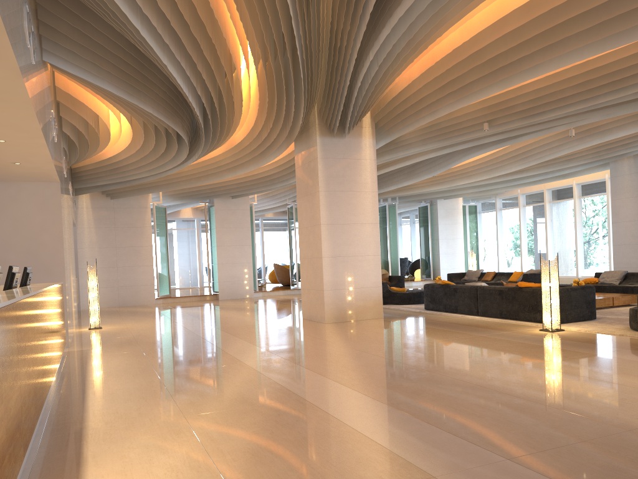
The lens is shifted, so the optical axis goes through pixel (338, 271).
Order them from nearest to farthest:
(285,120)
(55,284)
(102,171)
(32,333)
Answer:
(32,333) → (55,284) → (285,120) → (102,171)

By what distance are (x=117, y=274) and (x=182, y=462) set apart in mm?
16117

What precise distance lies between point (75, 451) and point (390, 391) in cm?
253

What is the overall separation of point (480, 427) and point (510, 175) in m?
14.9

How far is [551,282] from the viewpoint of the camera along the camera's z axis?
26.3 ft

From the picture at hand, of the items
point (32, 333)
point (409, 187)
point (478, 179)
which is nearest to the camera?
point (32, 333)

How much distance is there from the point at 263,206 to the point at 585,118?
1558 centimetres

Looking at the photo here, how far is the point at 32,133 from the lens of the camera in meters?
5.60

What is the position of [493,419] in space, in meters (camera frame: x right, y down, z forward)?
(1.11, 1.05, 3.93)

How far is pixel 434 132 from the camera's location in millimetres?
11416

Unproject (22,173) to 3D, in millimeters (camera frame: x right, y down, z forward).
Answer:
(-4420, -1374, 7728)

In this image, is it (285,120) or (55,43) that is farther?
(285,120)

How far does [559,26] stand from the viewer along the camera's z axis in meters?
6.54

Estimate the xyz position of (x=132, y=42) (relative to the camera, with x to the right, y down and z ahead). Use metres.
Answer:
(-2.48, -2.76, 6.67)

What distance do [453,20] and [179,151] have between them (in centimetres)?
753

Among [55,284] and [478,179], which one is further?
[478,179]

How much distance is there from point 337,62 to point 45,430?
5826 millimetres

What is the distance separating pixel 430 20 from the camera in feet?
20.5

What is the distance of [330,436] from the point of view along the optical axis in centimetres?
370

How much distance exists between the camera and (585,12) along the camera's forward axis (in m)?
6.24

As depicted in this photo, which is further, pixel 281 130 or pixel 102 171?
pixel 102 171

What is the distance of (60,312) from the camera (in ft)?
22.5

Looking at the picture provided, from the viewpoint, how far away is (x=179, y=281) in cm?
2612
